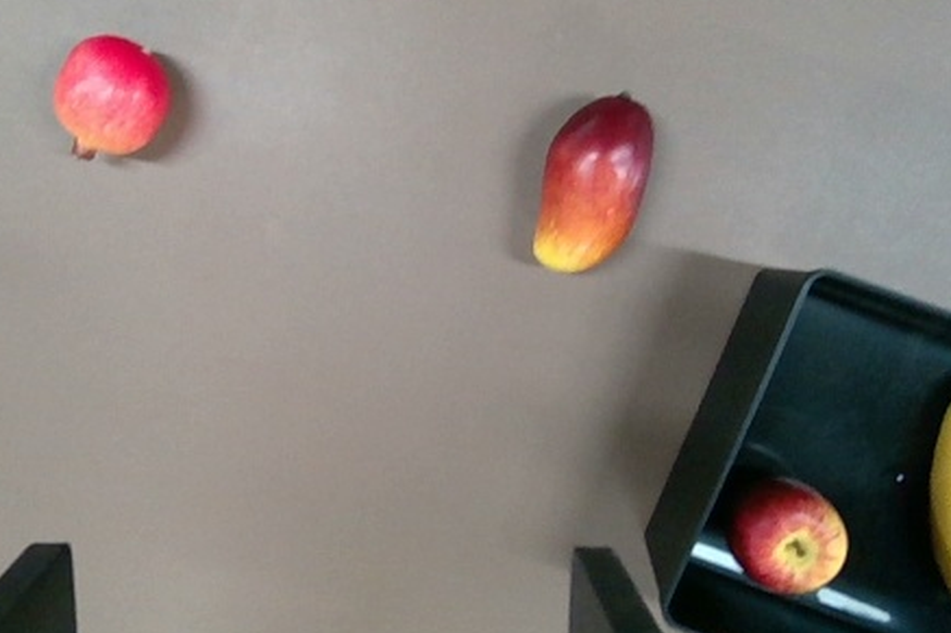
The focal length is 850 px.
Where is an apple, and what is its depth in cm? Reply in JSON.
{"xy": [793, 536], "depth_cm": 55.1}
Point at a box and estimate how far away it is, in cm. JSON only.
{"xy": [719, 431], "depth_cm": 54.9}
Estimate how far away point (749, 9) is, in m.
0.568
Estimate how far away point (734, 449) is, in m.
0.513
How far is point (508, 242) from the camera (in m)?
0.604
